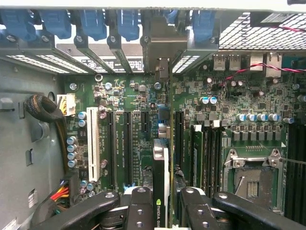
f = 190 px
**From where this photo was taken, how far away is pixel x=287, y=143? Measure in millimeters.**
235 millimetres

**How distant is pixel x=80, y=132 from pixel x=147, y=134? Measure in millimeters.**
81 millimetres

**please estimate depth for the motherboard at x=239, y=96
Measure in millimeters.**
228 millimetres

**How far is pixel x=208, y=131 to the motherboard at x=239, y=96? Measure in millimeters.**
59 millimetres

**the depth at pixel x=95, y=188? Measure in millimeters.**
232 millimetres

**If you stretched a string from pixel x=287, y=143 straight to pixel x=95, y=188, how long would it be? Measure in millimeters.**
247 millimetres

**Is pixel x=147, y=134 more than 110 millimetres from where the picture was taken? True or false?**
true

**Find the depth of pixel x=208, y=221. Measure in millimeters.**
75 millimetres

